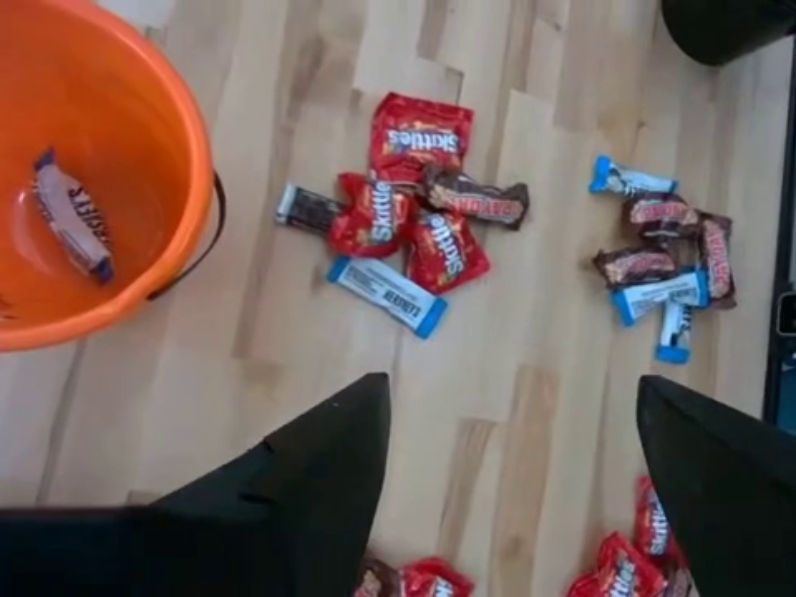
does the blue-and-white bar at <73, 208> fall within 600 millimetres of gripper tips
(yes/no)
Yes
